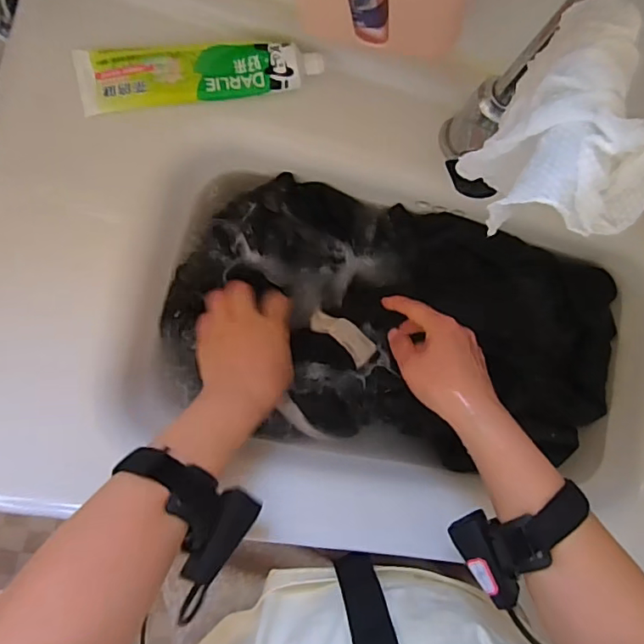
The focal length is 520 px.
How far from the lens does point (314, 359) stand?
1.731 feet

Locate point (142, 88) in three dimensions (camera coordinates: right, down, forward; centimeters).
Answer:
(-14.8, -20.0, 47.7)

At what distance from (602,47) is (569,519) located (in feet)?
0.967

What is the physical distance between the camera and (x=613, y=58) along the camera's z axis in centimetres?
25.0

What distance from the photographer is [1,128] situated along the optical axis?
0.474 metres

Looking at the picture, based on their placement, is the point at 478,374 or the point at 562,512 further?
the point at 478,374

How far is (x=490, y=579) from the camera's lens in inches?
14.85

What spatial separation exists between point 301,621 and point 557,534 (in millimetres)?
217

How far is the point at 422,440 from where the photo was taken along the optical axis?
0.530 m

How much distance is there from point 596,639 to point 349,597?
193mm

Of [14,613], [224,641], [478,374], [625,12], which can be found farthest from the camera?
[224,641]

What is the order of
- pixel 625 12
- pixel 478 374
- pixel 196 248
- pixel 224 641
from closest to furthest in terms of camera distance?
pixel 625 12, pixel 478 374, pixel 224 641, pixel 196 248

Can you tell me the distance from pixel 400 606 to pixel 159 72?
496mm

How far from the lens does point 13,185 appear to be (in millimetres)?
473

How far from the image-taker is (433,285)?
1.810 feet

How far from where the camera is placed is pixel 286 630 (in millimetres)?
414

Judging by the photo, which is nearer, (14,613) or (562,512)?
(14,613)

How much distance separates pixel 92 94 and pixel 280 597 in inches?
18.04

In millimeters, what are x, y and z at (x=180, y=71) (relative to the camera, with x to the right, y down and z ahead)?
(-117, -217, 479)

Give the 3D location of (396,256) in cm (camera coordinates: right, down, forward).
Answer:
(8.7, -6.8, 55.1)

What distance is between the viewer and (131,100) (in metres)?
0.482

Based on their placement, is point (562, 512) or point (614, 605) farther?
point (562, 512)

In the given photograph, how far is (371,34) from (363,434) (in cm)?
36.2
